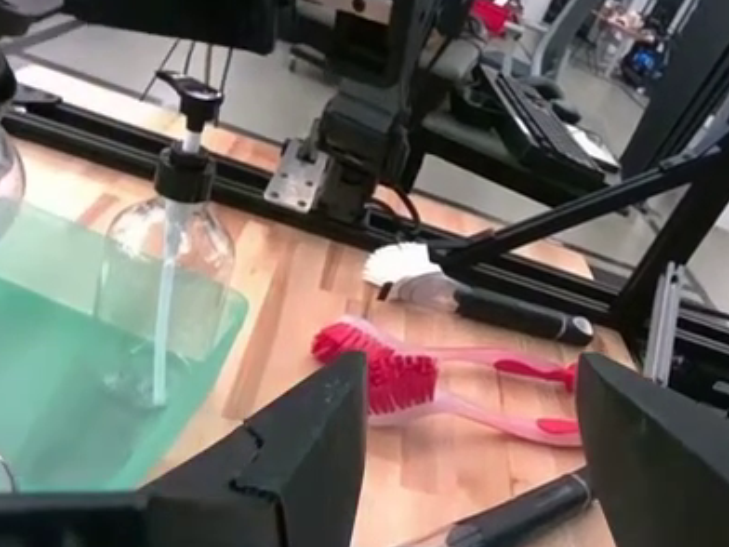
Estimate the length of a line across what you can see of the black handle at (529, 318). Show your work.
Actual size ≈ 15.7 cm
Endpoints: (455, 298), (592, 335)
Size in the image = √((592 - 455)² + (335 - 298)²) = 142 px
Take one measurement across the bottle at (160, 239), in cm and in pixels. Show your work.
Actual size ≈ 7.2 cm
Endpoints: (108, 229), (233, 254)
Size in the image = √((233 - 108)² + (254 - 229)²) = 127 px
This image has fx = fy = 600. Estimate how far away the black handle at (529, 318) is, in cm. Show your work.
Distance from the camera = focal length · actual size / size in the image = 600 · 15.7 / 142 = 66.3 cm
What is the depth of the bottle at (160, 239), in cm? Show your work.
Distance from the camera = focal length · actual size / size in the image = 600 · 7.2 / 127 = 34.0 cm
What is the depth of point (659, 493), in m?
0.076
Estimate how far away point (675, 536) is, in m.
0.072
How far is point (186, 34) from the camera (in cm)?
23.2
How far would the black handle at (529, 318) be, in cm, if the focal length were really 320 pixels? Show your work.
Distance from the camera = focal length · actual size / size in the image = 320 · 15.7 / 142 = 35.4 cm
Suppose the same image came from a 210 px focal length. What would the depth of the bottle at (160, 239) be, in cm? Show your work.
Distance from the camera = focal length · actual size / size in the image = 210 · 7.2 / 127 = 11.9 cm
